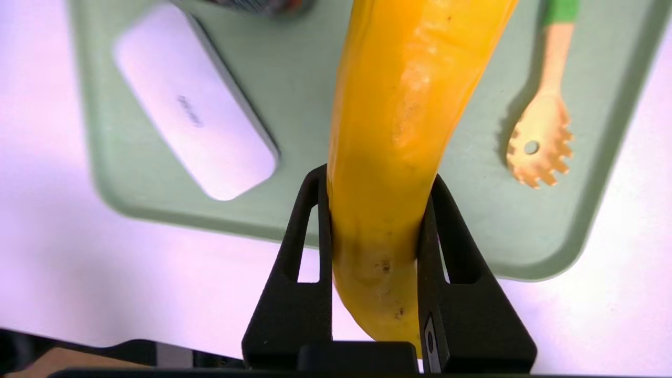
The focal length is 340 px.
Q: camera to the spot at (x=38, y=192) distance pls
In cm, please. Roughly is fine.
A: Approx. 31 centimetres
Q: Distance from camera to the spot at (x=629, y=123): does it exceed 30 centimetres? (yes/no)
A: No
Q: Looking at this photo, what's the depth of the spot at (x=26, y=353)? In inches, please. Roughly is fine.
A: Approx. 15 inches
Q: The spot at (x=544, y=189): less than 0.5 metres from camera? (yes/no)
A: Yes
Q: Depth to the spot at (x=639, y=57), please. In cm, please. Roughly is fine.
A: Approx. 21 centimetres
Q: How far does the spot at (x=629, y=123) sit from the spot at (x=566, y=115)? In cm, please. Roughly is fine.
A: Approx. 4 centimetres
